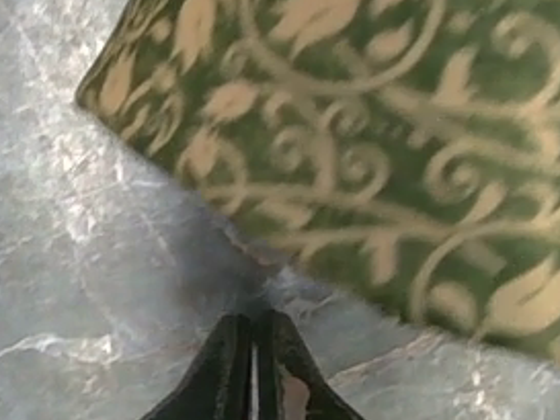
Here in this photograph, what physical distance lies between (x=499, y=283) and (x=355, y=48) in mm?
24

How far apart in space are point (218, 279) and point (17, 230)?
0.112ft

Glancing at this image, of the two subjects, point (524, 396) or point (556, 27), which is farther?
point (524, 396)

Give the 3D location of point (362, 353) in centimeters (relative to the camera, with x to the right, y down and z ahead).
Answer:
(1.4, 2.5, 15.3)

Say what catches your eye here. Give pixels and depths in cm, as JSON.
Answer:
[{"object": "coil", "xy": [530, 19], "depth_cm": 7.1}]

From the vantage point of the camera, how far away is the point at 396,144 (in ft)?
0.252

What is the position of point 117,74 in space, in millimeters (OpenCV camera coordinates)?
(-19, -16, 103)

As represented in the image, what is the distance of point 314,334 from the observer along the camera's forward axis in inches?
5.99

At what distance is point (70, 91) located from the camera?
0.140 m

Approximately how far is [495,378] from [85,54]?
88mm

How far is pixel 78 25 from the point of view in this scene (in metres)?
0.137

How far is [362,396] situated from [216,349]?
41 millimetres

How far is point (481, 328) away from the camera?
78 mm

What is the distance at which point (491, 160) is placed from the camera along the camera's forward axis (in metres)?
0.074

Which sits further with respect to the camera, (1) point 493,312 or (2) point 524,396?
(2) point 524,396

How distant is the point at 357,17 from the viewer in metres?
0.078

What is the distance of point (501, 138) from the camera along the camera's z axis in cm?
7.4
